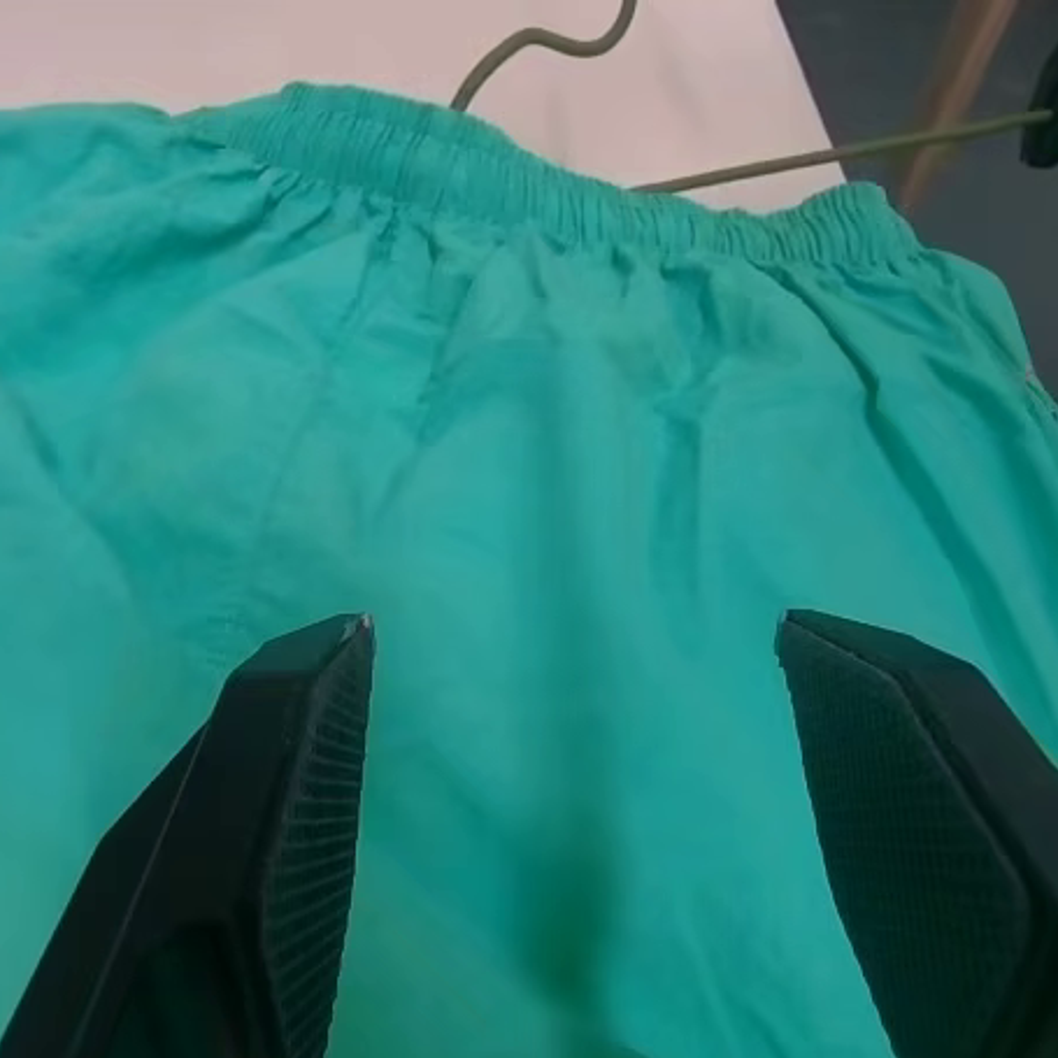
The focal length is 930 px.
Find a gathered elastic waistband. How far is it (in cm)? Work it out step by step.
Location: (429, 156)
Edge pixels: (193, 114), (912, 248)
Span in the image = √((912 − 193)² + (248 − 114)²) = 731 px
True span ≈ 21.7 cm
Depth = focal length × true span / span in the image = 930 × 21.7 / 731 = 27.6 cm
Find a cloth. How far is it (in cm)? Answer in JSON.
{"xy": [140, 394], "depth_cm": 20.5}
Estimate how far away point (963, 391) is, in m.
0.246
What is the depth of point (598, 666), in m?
0.171
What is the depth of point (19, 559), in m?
0.174
